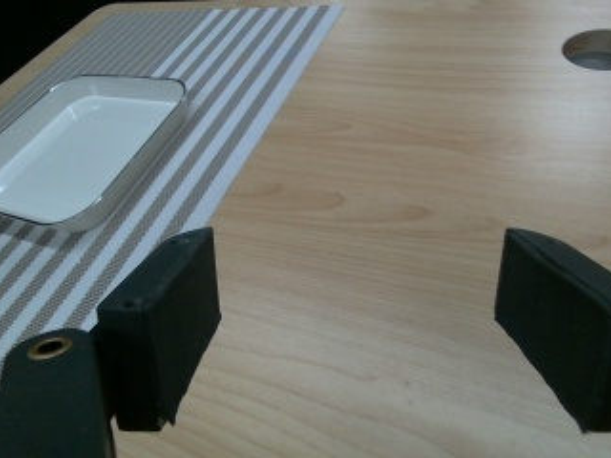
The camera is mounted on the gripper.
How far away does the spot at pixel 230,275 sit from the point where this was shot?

Estimated at 0.228 metres.

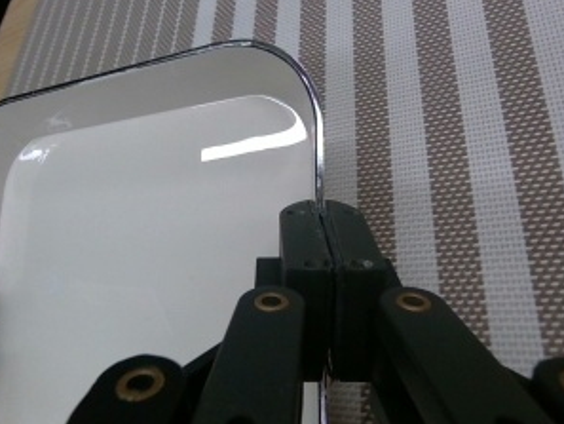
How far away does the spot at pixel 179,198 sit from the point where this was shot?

Estimated at 0.140 metres.

